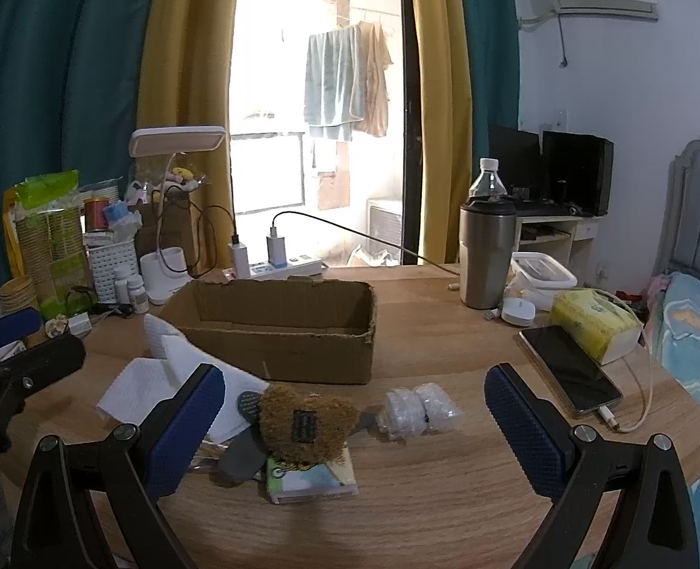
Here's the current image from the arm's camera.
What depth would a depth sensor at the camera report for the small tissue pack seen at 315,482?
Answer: 0.195 m
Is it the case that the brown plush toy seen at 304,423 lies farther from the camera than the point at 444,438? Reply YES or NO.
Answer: NO
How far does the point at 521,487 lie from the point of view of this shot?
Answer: 0.191 m
